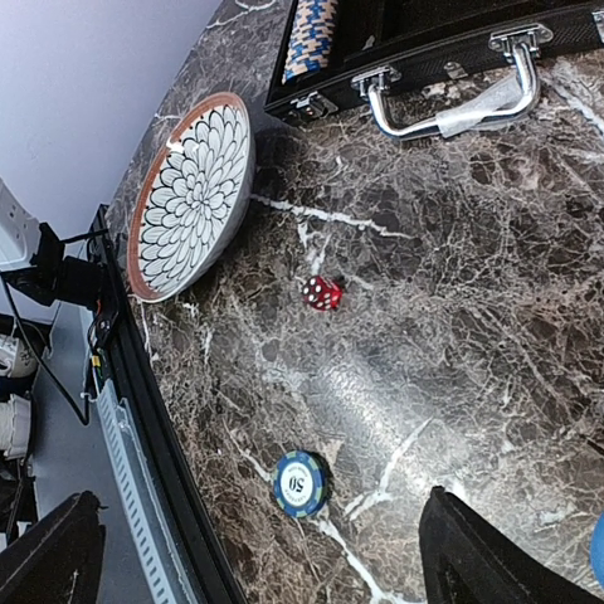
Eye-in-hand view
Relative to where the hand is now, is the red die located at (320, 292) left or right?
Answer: right
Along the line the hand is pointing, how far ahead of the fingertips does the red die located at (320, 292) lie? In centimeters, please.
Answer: 16.3 cm
